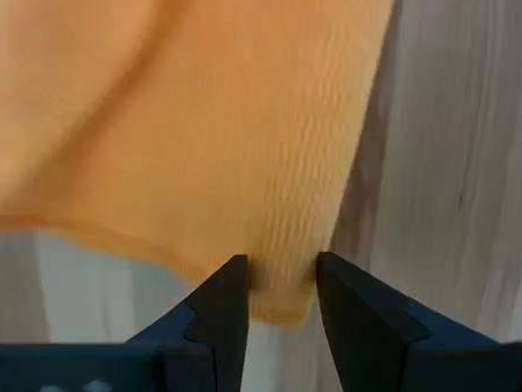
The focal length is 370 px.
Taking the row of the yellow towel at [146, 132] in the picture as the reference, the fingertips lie below it.
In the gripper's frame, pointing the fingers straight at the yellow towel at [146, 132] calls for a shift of 44 mm to the left and 35 mm up.
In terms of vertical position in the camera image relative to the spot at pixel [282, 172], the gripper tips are further down.
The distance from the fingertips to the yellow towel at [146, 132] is 64 mm.
